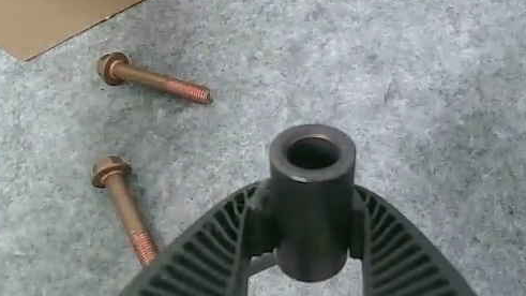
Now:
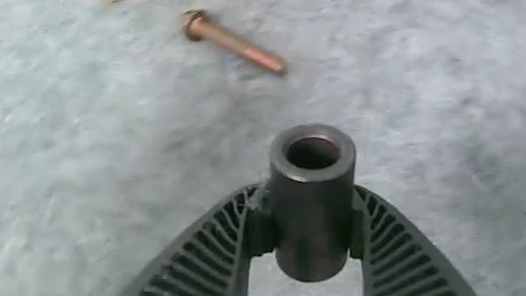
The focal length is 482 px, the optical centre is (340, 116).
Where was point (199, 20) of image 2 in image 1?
[118, 63]
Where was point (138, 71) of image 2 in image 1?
[64, 125]
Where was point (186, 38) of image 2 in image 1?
[108, 83]
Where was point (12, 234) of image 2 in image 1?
out of view
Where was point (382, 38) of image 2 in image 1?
[301, 47]
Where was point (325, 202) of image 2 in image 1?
on the gripper
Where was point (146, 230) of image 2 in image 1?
[95, 284]
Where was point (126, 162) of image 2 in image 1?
[66, 219]
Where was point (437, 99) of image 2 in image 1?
[362, 97]
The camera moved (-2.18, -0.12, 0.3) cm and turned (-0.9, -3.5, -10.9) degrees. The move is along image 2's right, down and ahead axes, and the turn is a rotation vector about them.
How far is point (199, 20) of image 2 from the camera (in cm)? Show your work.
In image 1: (118, 63)
Lens distortion: small
Corrected for the turn = (118, 63) rotated by (0.9, 3.5, 10.9) degrees = (166, 19)
Shift in x = 166 - 199 = -33 px
Pixels from centre = 166 - 340 = -174 px
Depth = (focal length * move right - pixels from centre * move ahead) / shift = (482 * (-2.18) - (-174) * 0.3) / (-33) = (-1050.76 - (-52.2)) / (-33) = -998.56 / (-33) = 30.3 cm
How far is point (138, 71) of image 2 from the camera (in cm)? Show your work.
In image 1: (64, 125)
Lens distortion: small
Corrected for the turn = (64, 125) rotated by (0.9, 3.5, 10.9) degrees = (105, 69)
Shift in x = 105 - 138 = -33 px
Pixels from centre = 105 - 340 = -235 px
Depth = (focal length * move right - pixels from centre * move ahead) / shift = (482 * (-2.18) - (-235) * 0.3) / (-33) = (-1050.76 - (-70.5)) / (-33) = -980.26 / (-33) = 29.7 cm
